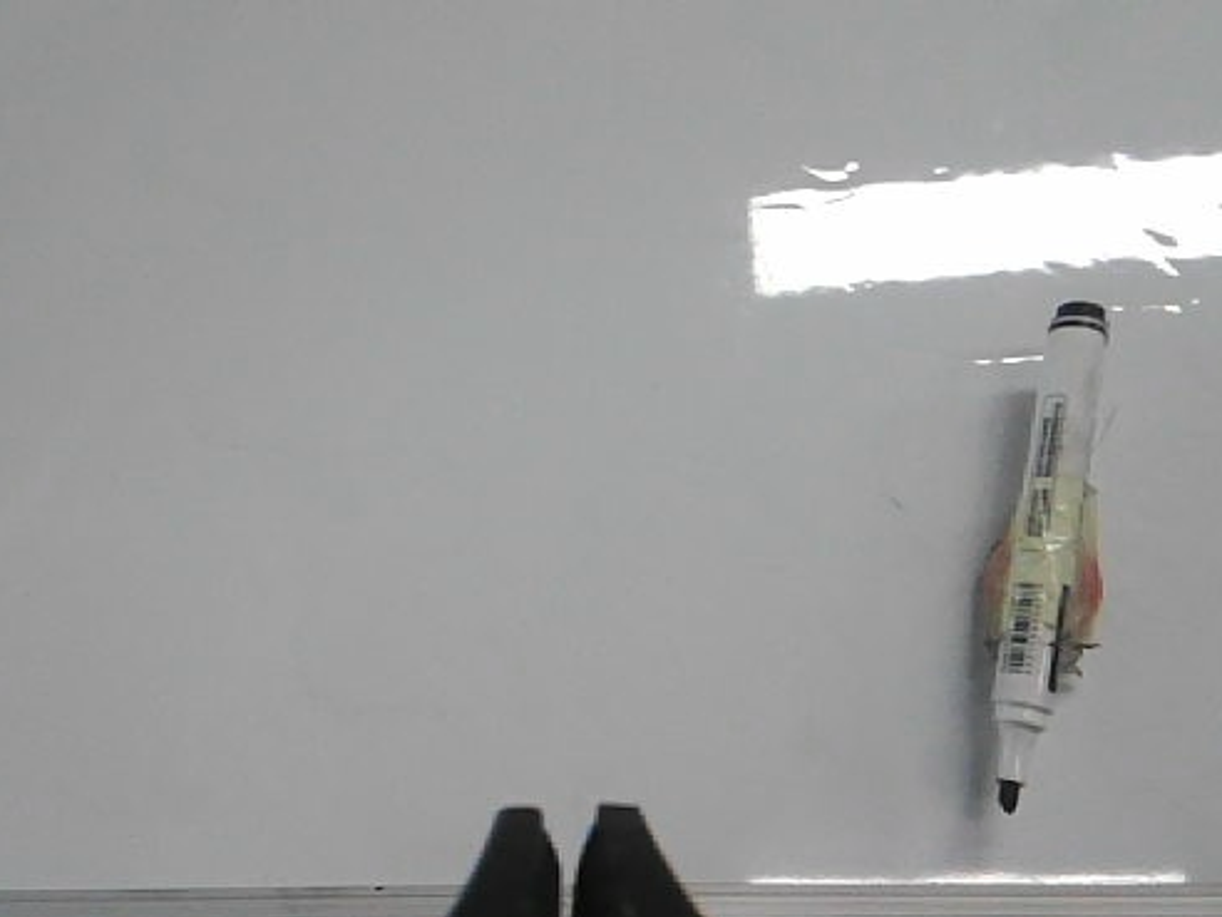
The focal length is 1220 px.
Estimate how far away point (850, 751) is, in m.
0.324
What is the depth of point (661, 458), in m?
0.352
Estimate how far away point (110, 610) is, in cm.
34.7
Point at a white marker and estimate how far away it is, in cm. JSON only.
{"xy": [1054, 582], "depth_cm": 31.1}
